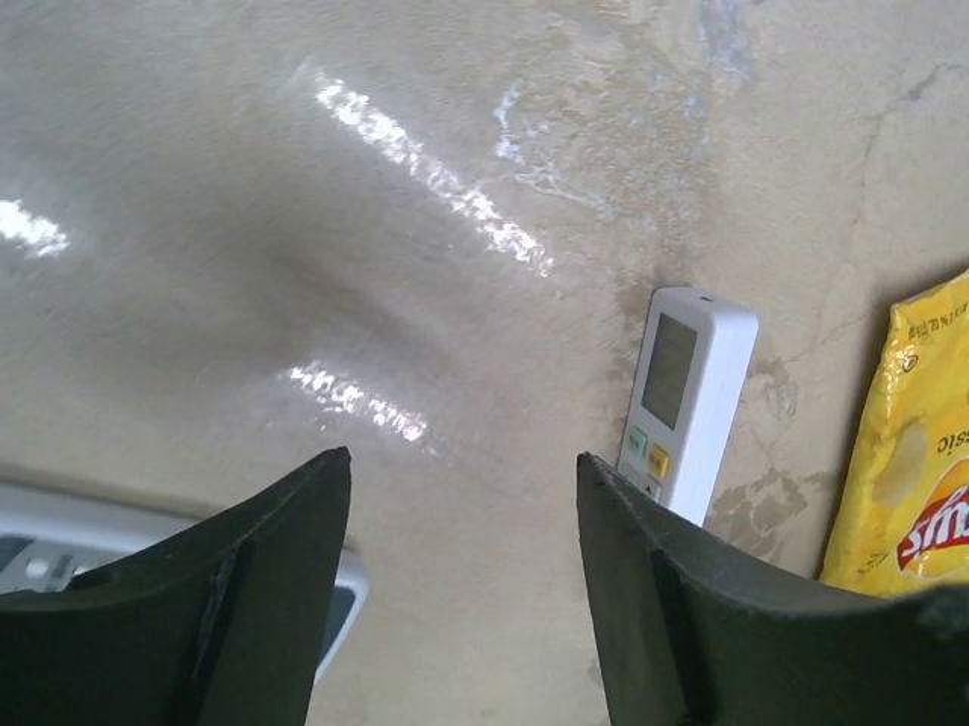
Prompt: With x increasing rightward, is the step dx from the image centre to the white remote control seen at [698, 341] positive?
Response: Yes.

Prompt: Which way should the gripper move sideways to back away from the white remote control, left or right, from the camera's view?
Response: Left.

